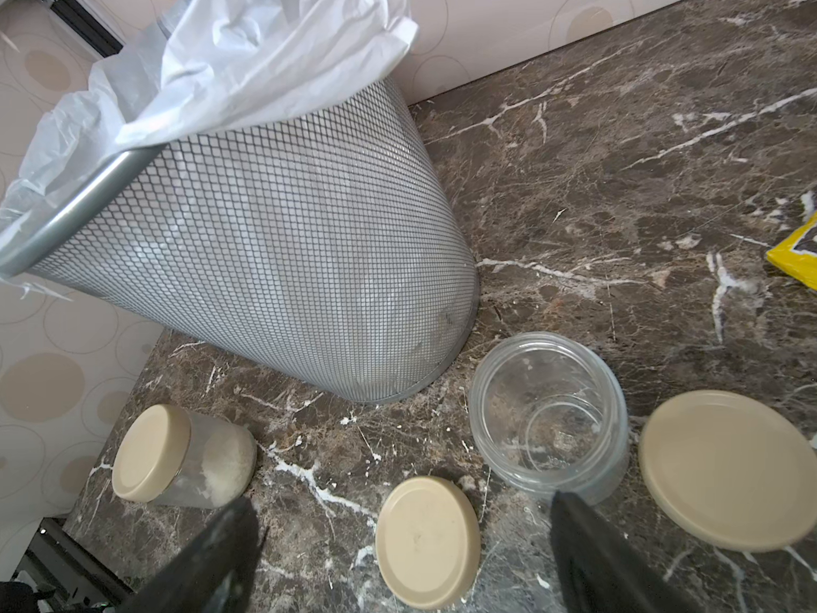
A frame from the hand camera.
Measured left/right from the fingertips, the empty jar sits 11.2 centimetres to the right.
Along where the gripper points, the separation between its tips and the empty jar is 15.8 centimetres.
